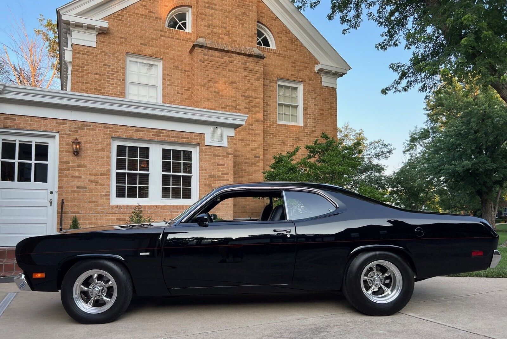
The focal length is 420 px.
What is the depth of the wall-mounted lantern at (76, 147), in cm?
932.0
